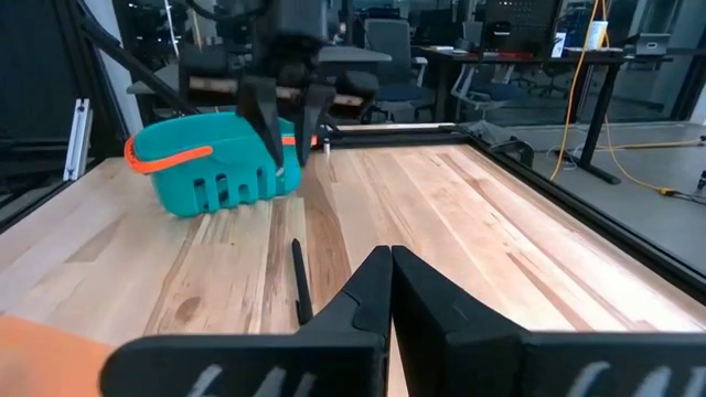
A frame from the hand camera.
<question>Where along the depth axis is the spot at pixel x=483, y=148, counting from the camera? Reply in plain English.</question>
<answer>It's 72.7 centimetres away.</answer>
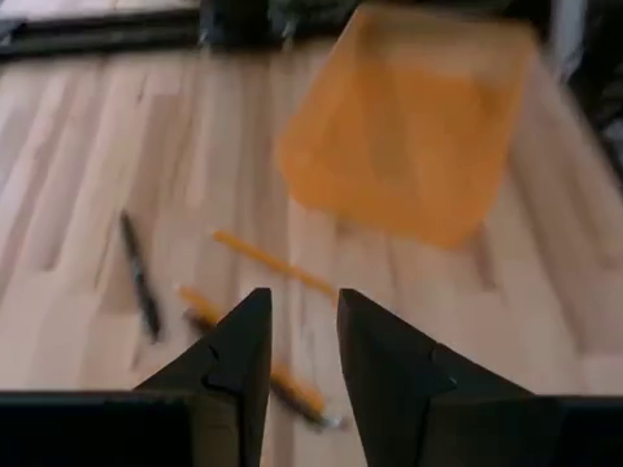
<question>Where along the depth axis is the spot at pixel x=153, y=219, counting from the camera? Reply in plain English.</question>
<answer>It's 40.4 centimetres away.</answer>
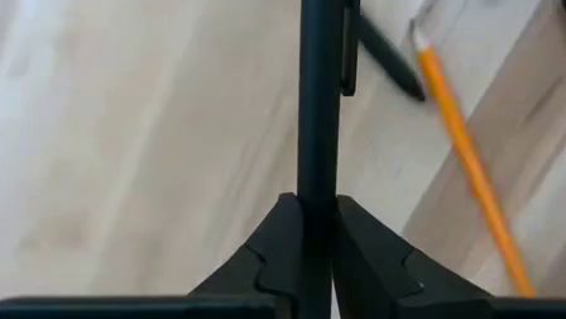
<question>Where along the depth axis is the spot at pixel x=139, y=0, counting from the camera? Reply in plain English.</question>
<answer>It's 19.6 centimetres away.</answer>
